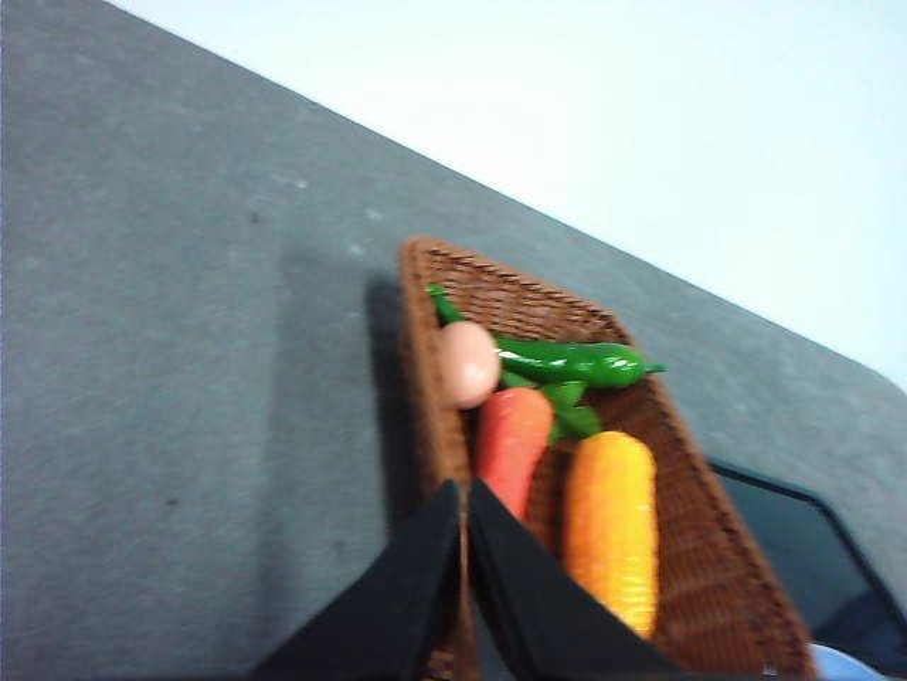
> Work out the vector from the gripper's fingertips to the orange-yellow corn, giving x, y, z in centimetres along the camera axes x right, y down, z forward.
(7.6, 5.1, 21.5)
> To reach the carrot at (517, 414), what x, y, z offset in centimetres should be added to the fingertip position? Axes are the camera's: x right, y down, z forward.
(2.9, 1.1, 23.4)
